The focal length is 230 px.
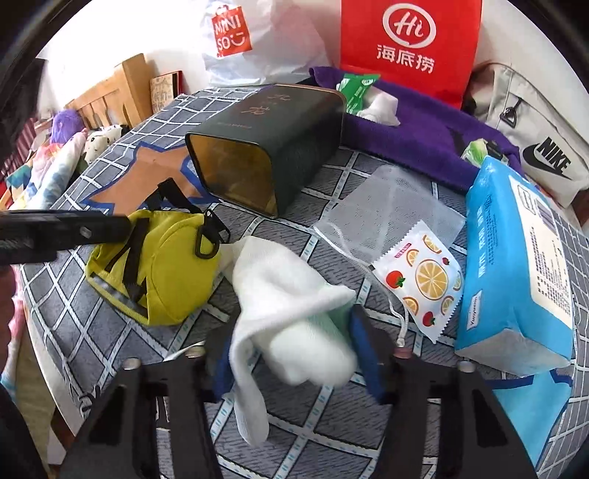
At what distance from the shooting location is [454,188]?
0.179m

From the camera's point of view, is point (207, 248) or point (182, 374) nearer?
point (182, 374)

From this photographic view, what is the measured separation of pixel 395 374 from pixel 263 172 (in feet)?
0.398

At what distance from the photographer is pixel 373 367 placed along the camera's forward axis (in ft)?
0.233

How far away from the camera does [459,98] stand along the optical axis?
23.8 cm

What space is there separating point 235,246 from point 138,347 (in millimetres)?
93

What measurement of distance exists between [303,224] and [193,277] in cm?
8.3

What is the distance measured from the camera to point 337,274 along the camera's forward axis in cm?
13.7

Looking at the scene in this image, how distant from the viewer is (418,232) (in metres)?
0.146

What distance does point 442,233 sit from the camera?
0.498 ft

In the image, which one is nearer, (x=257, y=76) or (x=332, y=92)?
(x=332, y=92)

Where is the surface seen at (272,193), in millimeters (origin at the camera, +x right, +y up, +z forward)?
(-17, 36, 139)

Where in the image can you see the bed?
(110, 332)

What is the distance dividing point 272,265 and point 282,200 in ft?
0.181

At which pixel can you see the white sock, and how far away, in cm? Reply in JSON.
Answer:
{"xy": [284, 310], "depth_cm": 9.4}

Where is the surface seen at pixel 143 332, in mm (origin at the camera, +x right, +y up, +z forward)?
(-99, -51, 112)

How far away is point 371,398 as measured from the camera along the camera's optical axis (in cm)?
9.6

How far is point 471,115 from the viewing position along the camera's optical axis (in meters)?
0.265

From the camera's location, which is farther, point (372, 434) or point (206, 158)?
point (206, 158)
